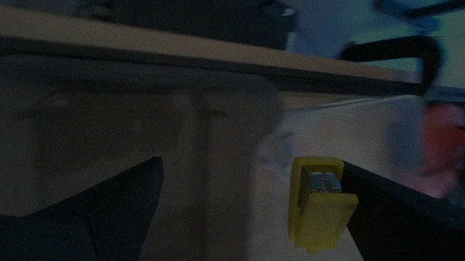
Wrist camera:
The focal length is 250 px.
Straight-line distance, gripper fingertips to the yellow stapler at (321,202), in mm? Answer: The straight-line distance between the gripper tips and the yellow stapler at (321,202) is 35 millimeters.
